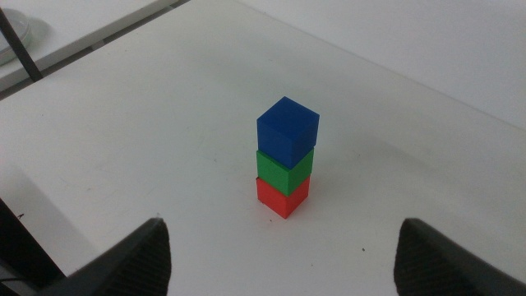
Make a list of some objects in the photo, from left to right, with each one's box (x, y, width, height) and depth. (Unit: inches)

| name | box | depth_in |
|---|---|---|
| blue cube | [256, 97, 64, 72] | 15.0 |
| green cube | [256, 149, 58, 48] | 17.0 |
| red cube | [256, 176, 54, 43] | 18.5 |

